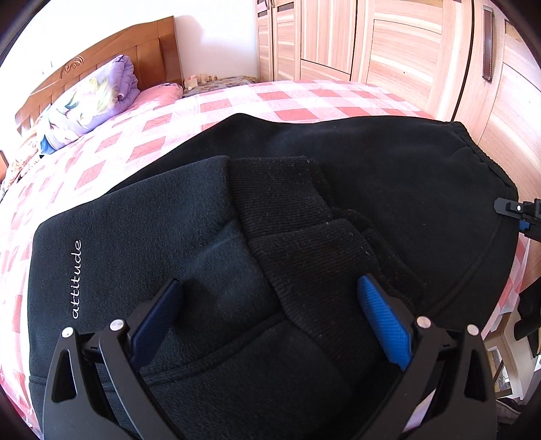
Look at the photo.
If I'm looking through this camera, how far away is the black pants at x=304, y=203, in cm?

12.1 cm

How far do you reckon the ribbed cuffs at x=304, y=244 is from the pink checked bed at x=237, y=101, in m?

0.332 m

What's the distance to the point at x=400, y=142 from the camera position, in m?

0.187 m

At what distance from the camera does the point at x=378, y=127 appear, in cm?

20.2 cm

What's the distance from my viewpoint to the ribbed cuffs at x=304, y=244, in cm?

10.1 cm

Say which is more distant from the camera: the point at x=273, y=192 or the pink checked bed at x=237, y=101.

the pink checked bed at x=237, y=101

